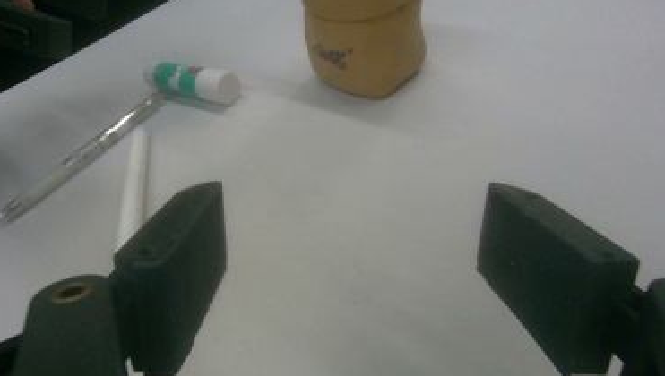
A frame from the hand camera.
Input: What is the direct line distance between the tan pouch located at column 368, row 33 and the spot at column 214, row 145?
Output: 5.1 in
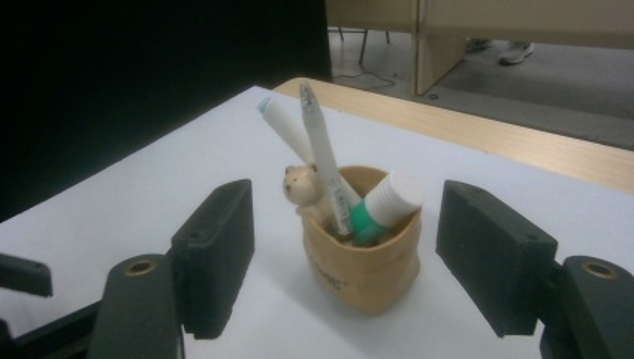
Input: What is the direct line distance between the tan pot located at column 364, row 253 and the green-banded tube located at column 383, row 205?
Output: 1.2 in
